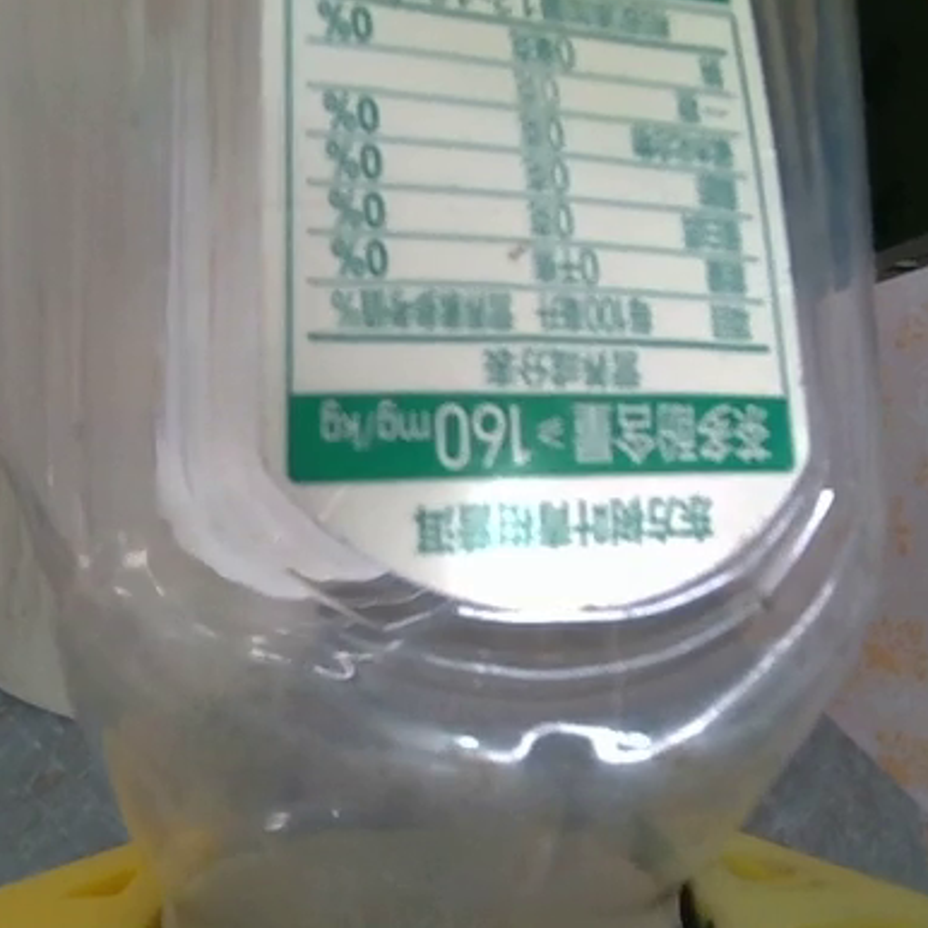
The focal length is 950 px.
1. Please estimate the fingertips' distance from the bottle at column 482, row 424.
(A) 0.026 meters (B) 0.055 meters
(B) 0.055 meters
